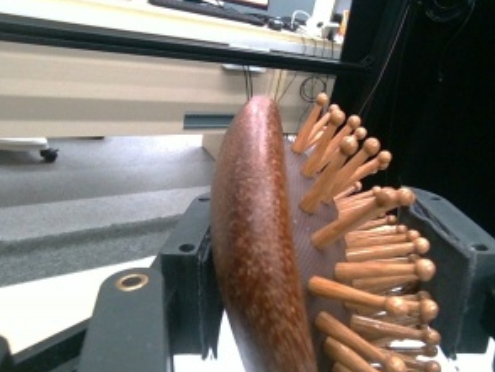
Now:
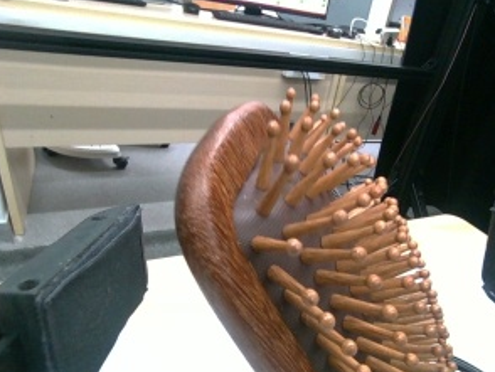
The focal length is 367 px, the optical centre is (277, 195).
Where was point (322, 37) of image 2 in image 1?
[263, 29]
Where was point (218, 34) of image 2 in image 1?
[154, 21]
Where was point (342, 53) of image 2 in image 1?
[284, 46]
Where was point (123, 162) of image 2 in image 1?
[52, 155]
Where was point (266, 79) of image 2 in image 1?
[205, 71]
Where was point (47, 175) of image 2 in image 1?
out of view
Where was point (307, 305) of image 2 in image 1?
moved
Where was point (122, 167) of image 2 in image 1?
[50, 160]
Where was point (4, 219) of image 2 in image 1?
out of view
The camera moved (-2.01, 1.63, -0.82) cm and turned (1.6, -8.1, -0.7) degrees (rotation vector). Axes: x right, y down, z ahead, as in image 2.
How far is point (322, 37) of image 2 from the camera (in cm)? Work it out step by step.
Match in image 1: (263, 29)
Lens distortion: small
Without the rotation = (263, 29) rotated by (-1.6, 8.1, 0.7) degrees = (317, 41)
Parallax in x = 317 - 322 = -5 px, too small to triangulate
Estimated depth ~ 137.8 cm
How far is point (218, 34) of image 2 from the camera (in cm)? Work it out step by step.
Match in image 1: (154, 21)
Lens distortion: small
Without the rotation = (154, 21) rotated by (-1.6, 8.1, 0.7) degrees = (213, 38)
Parallax in x = 213 - 218 = -5 px, too small to triangulate
Estimated depth ~ 116.8 cm
